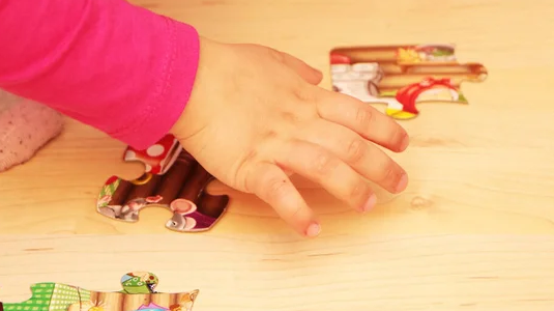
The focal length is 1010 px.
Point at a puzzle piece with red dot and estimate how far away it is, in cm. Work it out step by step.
Position in the image: (165, 189)
Opposite edges: (106, 182), (228, 197)
Size in the image = sqrt((228 - 106)^2 + (197 - 182)^2) = 123 px
Physical size: about 5.5 cm
Distance from the camera = focal length * physical size / size in the image = 1010 * 5.5 / 123 = 45.2 cm
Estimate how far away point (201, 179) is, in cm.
45.5
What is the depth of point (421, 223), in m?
0.44
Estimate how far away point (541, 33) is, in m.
0.51
